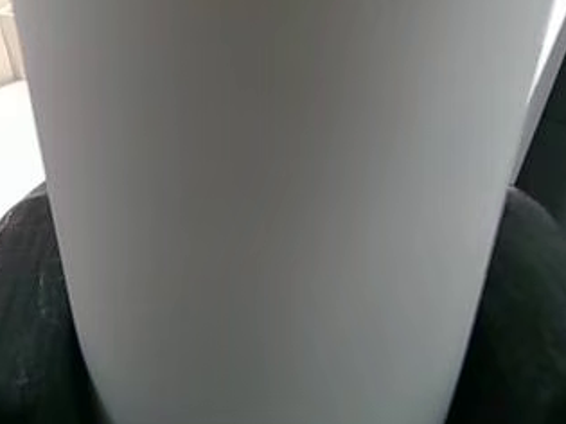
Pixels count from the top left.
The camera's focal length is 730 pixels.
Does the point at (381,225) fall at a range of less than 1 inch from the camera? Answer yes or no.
No.
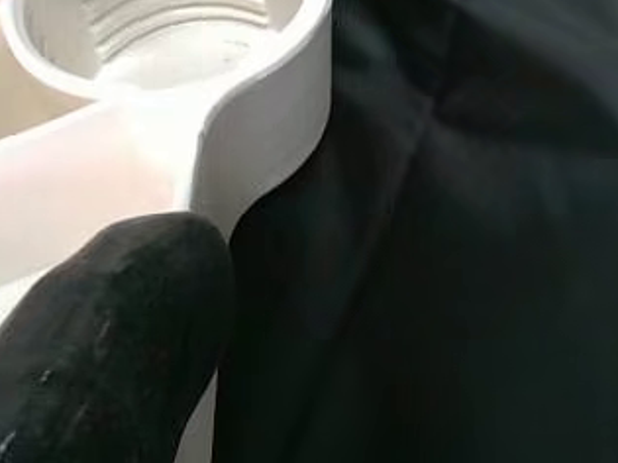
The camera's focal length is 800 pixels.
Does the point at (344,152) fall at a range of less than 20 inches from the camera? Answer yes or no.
Yes.
